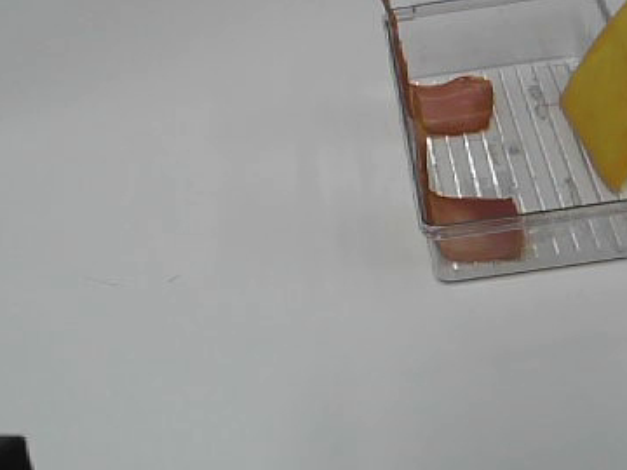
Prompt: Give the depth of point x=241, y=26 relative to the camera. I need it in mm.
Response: 634 millimetres.

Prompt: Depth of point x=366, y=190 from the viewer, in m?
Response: 0.505 metres.

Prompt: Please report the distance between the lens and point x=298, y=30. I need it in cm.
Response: 62.2 centimetres.

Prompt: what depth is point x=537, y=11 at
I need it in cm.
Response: 54.0 centimetres.

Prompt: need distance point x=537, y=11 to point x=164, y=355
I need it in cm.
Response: 31.2 centimetres.

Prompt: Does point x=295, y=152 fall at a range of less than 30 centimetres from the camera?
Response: No.

